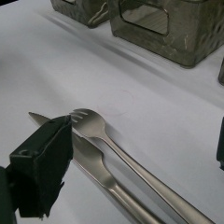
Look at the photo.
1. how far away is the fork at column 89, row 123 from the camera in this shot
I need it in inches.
The depth is 6.8 inches.
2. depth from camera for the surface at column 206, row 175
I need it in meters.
0.146 meters, roughly.
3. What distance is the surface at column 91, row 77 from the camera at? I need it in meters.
That's 0.254 meters.
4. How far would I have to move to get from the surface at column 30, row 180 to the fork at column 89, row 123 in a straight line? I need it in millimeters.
About 110 millimeters.
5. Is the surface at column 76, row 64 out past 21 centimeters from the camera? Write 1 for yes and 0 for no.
1
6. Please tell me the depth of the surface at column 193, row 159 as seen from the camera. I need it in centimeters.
That's 15.7 centimeters.
